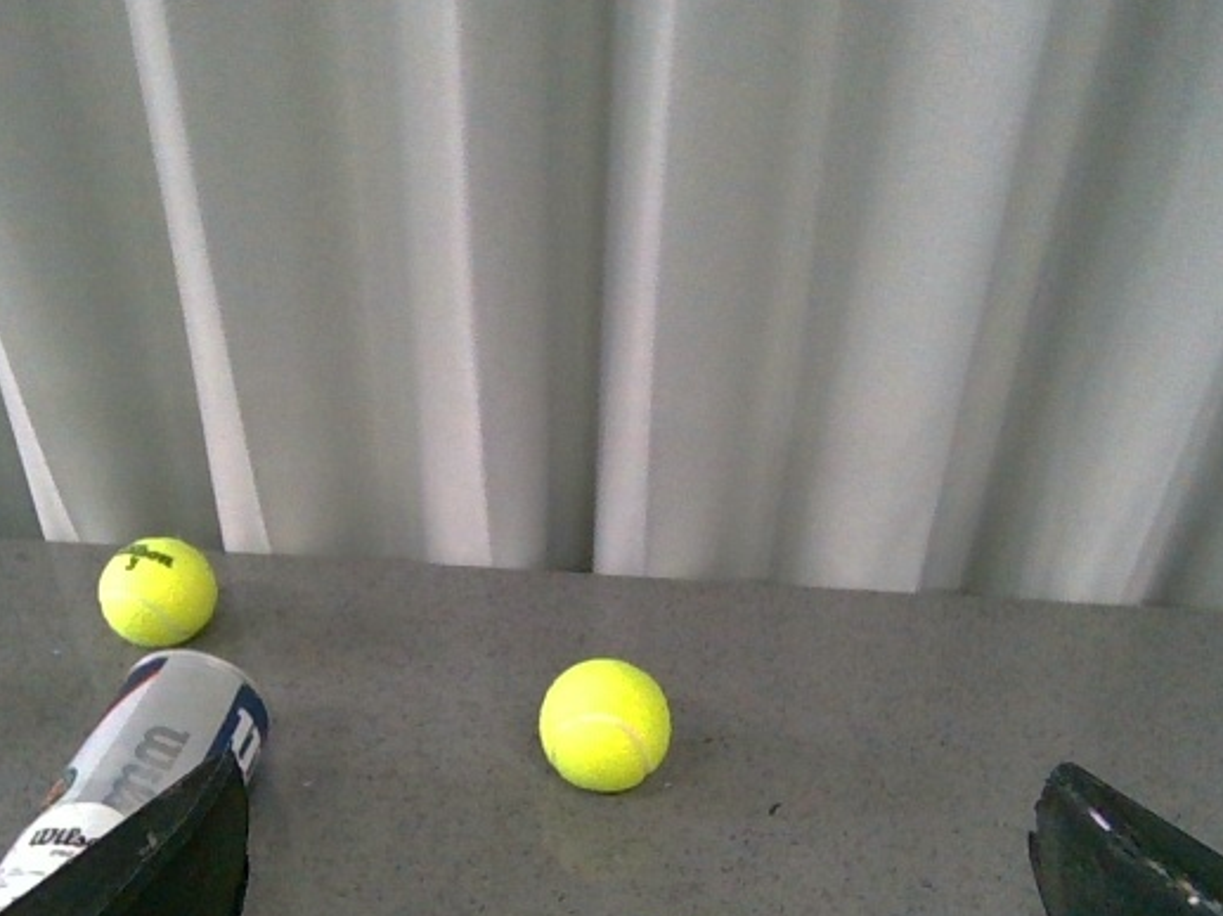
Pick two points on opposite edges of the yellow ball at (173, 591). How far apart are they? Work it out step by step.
Real size ≈ 6.9 cm
Edge pixels: (98, 591), (216, 591)
Apparent size = 216 - 98 = 118 px
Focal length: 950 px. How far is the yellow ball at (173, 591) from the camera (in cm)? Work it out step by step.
Distance = focal length * real size / apparent size = 950 * 6.9 / 118 = 55.6 cm
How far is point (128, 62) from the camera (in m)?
0.564
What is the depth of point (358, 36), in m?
0.535
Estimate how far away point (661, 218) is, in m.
0.544
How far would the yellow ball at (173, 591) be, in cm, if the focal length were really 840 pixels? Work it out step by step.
Distance = focal length * real size / apparent size = 840 * 6.9 / 118 = 49.1 cm
